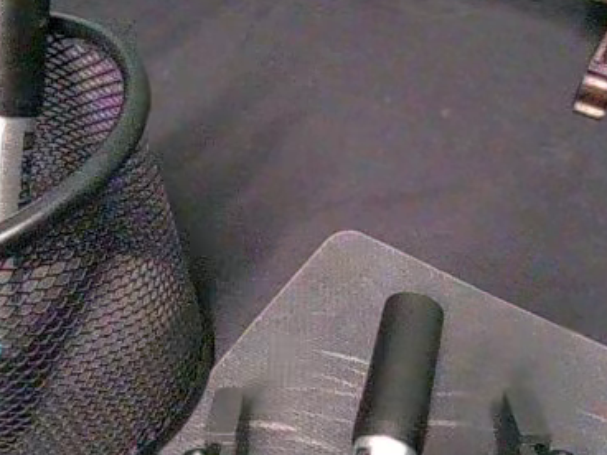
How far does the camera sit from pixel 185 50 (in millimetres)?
322

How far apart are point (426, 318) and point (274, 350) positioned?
4.9 cm

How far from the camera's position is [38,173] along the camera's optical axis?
6.93 inches

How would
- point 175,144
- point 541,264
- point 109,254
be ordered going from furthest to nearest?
point 175,144 > point 541,264 > point 109,254

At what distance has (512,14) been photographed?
0.335 metres

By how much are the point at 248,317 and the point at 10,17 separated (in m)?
0.114

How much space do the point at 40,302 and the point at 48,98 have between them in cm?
6.4

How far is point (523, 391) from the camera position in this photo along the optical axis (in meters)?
0.179

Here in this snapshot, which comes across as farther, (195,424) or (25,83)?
(195,424)

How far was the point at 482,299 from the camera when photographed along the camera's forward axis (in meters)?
0.215

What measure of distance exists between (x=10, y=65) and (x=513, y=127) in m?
0.201

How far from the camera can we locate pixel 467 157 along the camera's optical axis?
0.262 meters

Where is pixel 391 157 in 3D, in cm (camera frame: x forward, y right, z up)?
(26.4, 3.6, 2.9)

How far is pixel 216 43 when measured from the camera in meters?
0.325

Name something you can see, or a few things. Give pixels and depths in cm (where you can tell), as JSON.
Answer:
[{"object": "black mesh pen holder", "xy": [70, 353]}, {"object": "marker", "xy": [396, 384], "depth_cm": 17.7}]

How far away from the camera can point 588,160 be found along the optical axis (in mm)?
258

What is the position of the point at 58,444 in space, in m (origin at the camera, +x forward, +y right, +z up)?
(0.163, -0.059, -0.053)

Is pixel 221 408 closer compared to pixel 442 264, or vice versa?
pixel 221 408
